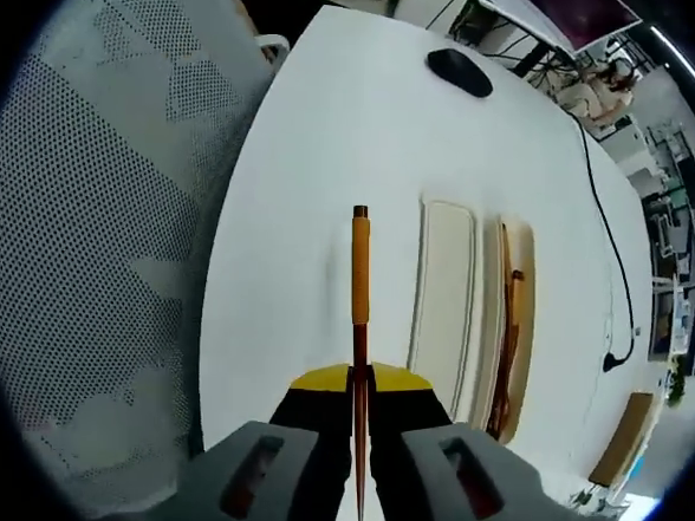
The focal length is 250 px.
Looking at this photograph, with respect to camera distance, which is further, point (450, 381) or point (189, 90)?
point (450, 381)

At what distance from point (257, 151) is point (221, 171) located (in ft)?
0.138

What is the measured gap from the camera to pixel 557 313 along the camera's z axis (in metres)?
0.222

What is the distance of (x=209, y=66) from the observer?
5.47 inches

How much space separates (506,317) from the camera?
19.8cm

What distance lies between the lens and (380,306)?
0.191 metres

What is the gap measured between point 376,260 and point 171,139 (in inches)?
7.55

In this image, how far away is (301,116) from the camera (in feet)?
0.679

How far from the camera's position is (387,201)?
206 mm

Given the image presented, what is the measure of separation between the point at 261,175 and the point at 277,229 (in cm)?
5.0

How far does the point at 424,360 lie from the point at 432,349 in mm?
12

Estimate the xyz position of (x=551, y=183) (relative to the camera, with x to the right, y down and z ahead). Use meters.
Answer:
(0.291, -0.108, 0.256)

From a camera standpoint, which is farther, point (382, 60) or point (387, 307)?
point (382, 60)

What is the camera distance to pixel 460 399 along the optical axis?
188 millimetres

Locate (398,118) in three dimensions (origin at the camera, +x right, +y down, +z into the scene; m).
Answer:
(0.052, -0.146, 0.224)

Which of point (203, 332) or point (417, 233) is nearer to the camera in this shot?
point (203, 332)

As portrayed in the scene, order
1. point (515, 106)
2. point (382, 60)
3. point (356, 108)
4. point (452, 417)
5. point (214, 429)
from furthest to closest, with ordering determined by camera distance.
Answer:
point (515, 106), point (382, 60), point (356, 108), point (452, 417), point (214, 429)

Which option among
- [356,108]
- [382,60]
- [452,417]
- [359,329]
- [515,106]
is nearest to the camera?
[359,329]

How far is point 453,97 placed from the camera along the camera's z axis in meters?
0.246

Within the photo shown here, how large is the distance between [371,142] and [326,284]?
13.6 centimetres

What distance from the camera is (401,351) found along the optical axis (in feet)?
0.617

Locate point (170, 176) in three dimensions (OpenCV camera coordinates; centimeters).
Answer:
(-13.9, -6.4, 15.1)

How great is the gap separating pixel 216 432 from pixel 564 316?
402 mm
